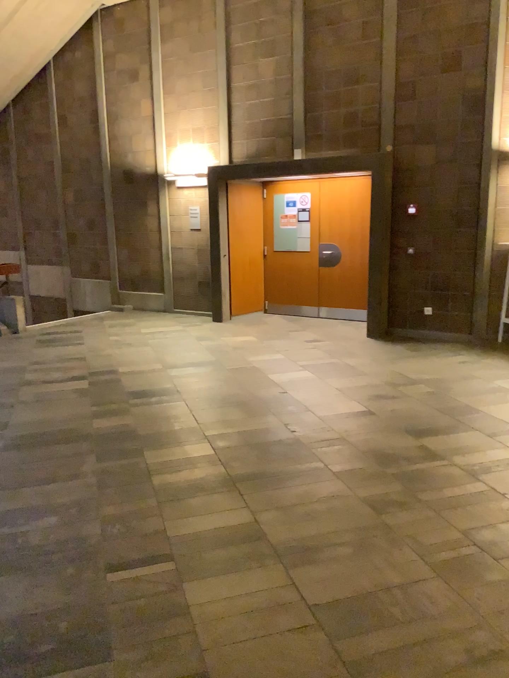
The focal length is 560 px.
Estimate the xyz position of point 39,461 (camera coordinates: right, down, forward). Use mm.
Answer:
(-1378, 835, 3629)

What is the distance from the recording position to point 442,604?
2.23 metres

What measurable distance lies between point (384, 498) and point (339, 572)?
28.9 inches

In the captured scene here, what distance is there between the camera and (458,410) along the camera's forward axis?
4.43m

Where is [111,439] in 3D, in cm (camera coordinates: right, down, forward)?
(-99, 75, 392)

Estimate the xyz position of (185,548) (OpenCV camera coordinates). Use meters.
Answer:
(-0.32, 1.01, 2.63)

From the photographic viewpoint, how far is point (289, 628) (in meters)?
2.12

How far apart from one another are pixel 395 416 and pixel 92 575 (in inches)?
104

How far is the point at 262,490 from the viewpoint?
10.5ft

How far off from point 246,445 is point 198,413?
723 millimetres

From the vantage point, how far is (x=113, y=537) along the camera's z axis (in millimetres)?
2727

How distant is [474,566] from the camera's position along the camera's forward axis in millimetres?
2453

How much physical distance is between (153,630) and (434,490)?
5.75ft

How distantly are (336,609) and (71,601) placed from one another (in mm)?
1065

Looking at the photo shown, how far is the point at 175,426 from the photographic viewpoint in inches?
163

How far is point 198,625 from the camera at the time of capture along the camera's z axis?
7.02 ft

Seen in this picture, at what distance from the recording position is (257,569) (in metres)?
2.46
